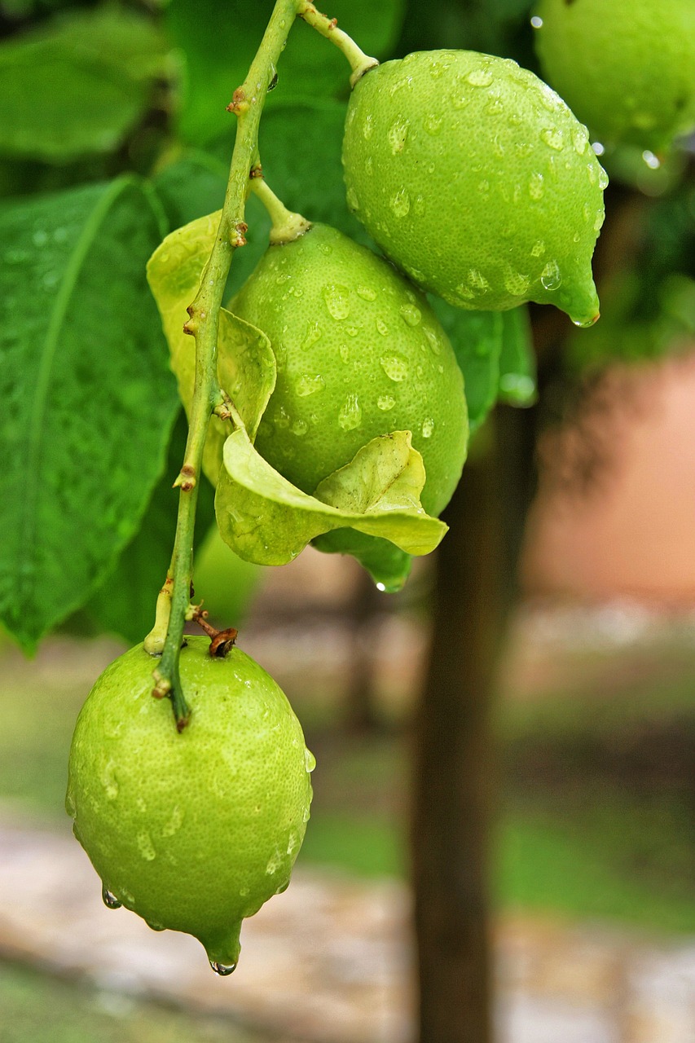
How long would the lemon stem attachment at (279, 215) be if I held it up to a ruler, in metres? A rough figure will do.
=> 0.02 metres
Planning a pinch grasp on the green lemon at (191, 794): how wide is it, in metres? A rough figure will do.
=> 0.05 metres
